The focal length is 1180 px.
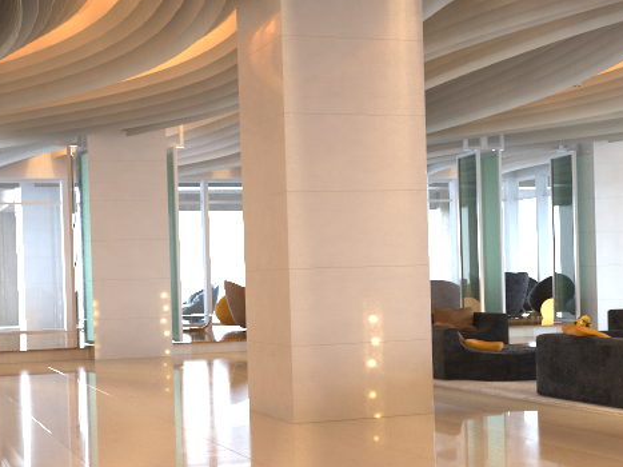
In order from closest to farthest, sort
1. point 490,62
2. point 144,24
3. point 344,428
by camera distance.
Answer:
point 344,428 → point 144,24 → point 490,62

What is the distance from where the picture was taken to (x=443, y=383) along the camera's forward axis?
12462 millimetres

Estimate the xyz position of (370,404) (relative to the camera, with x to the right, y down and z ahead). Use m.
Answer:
(0.48, 1.42, 9.70)

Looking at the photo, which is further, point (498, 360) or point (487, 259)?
point (487, 259)

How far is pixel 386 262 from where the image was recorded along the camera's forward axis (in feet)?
32.2

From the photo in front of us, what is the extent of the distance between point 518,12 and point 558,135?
1018cm

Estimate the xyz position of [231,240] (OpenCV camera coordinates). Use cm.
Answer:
(-184, 18, 2731)

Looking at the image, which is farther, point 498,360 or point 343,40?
point 498,360

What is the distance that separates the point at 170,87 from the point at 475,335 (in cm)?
552

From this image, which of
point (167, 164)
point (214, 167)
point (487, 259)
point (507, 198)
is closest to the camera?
point (167, 164)

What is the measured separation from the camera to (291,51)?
31.5 ft

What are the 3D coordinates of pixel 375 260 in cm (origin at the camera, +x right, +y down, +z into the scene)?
(53, 23, 977)

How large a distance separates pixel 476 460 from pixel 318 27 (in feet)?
13.2

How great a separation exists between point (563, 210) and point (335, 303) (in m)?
13.6

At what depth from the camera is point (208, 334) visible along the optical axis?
22.0 m

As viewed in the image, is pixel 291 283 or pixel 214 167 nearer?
pixel 291 283

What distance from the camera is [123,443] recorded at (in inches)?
339

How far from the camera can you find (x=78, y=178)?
19.6 meters

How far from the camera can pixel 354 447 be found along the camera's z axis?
8026mm

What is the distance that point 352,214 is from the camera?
9727mm

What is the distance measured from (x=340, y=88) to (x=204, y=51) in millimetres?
4881

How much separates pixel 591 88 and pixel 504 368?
6.45 metres

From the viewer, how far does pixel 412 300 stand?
389 inches
